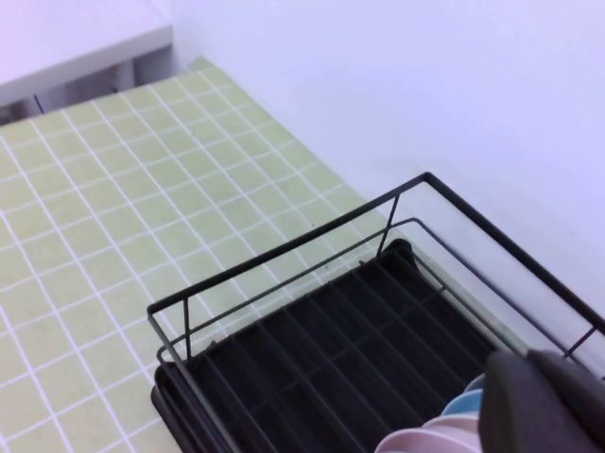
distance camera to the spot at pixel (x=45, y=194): 63 centimeters.
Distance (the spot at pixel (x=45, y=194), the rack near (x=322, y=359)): 35 centimeters.
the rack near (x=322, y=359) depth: 54 centimeters.
